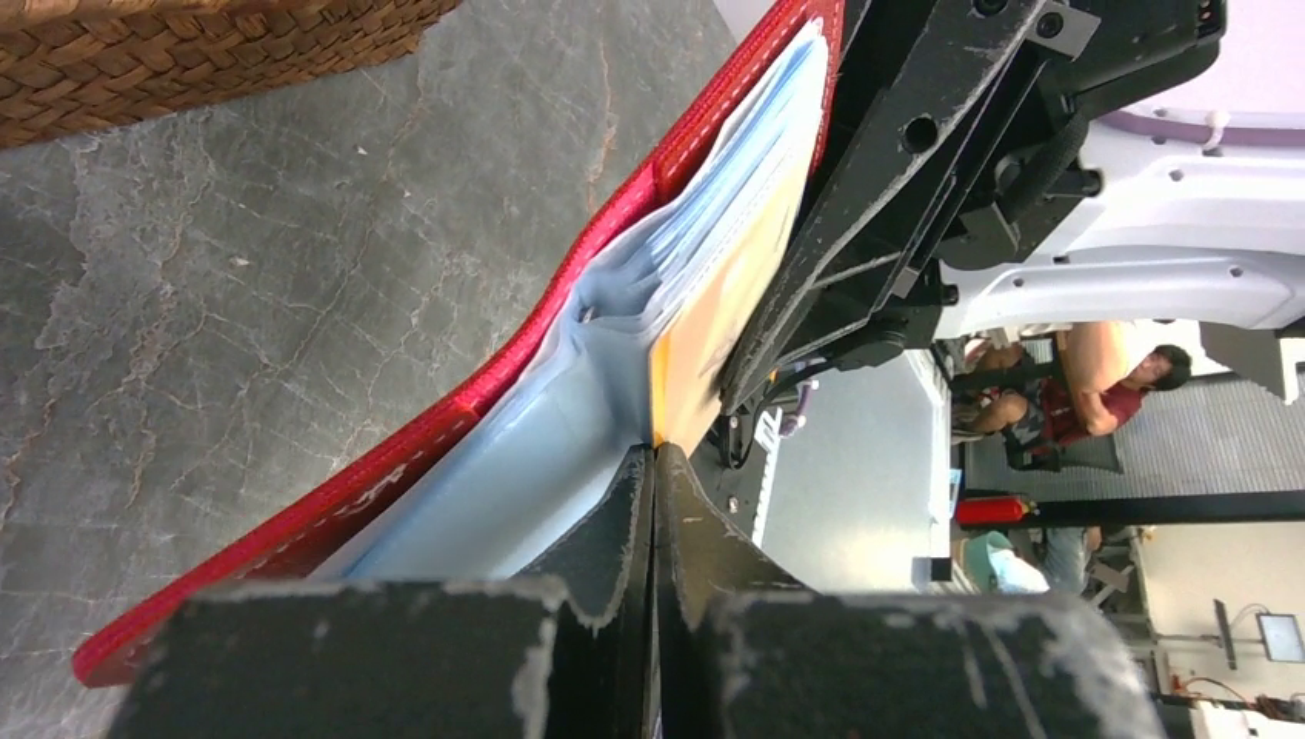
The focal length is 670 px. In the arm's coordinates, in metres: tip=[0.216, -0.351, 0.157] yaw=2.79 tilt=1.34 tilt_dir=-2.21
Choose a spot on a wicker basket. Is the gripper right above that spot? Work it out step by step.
Wicker basket: pixel (111, 62)
Going straight down, the gripper lands at: (334, 507)
Gap right in the image ≈ -0.097 m
Gap up in the image ≈ 0.096 m
Image right, in the arm's axes = (cos(yaw), sin(yaw)) = (cos(2.79), sin(2.79)) = (-0.939, 0.344)
Image up, in the arm's axes = (-sin(yaw), cos(yaw)) = (-0.344, -0.939)
Move = gap right × image right + gap up × image up = -0.097 × (-0.939, 0.344) + 0.096 × (-0.344, -0.939) = (0.058, -0.124) m
Target = tip + move = (0.216, -0.351) + (0.058, -0.124) = (0.274, -0.475) m
Distance to move = √(0.058² + (-0.124)²) = 0.137 m
Lined up (within 0.02 m)? 0.137 ≥ 0.02, so no
